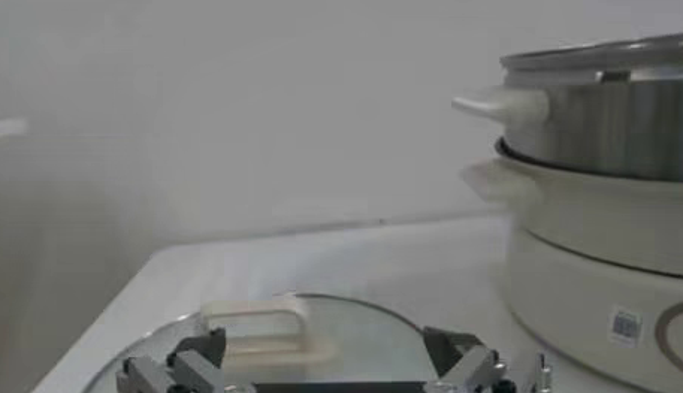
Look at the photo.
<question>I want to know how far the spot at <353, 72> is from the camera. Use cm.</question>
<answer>66.8 cm</answer>
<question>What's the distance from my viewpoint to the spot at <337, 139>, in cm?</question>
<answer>69.1 cm</answer>
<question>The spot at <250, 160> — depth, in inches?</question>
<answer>27.3 in</answer>
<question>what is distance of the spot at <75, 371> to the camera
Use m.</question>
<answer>0.406 m</answer>
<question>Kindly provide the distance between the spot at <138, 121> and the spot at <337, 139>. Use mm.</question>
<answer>280 mm</answer>
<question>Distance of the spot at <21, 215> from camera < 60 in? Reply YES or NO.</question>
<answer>YES</answer>
